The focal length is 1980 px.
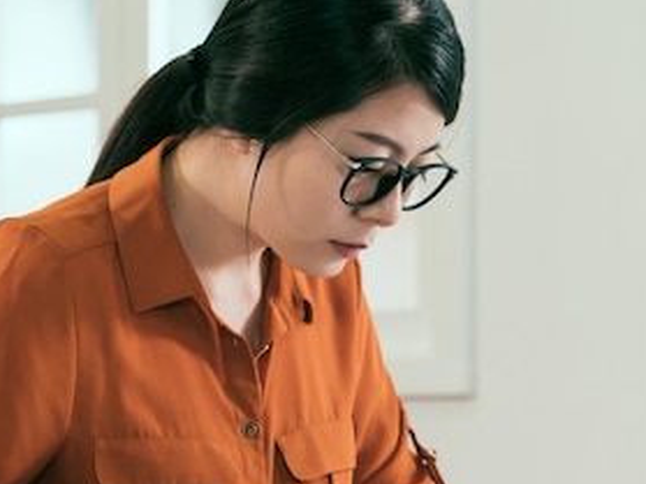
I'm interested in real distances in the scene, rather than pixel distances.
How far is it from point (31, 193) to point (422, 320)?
3.51 ft

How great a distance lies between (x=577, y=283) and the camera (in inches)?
106

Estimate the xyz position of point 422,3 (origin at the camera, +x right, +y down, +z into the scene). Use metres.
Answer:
(0.09, -0.22, 1.82)

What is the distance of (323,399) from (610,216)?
2.81 feet

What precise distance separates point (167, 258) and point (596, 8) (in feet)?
3.64

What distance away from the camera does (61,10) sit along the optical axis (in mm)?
3703

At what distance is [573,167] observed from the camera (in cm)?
271

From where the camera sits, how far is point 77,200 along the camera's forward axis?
5.94ft

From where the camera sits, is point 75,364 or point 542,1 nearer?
point 75,364

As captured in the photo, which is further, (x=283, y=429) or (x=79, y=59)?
(x=79, y=59)

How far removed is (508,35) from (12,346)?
4.36 feet

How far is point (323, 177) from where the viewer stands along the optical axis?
69.6 inches

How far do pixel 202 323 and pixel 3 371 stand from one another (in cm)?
24

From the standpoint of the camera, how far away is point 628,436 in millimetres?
2619

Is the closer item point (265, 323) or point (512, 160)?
point (265, 323)

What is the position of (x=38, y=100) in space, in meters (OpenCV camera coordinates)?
(-0.51, -0.25, 3.61)

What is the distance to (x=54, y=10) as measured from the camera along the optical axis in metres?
3.71

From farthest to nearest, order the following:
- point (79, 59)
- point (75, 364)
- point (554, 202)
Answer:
point (79, 59), point (554, 202), point (75, 364)

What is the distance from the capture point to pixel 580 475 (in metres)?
2.67

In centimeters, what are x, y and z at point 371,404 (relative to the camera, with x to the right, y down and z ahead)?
(5, 17, 201)

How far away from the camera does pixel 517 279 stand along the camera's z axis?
9.10ft

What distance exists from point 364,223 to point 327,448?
25cm

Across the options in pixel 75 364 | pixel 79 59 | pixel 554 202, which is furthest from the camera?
pixel 79 59
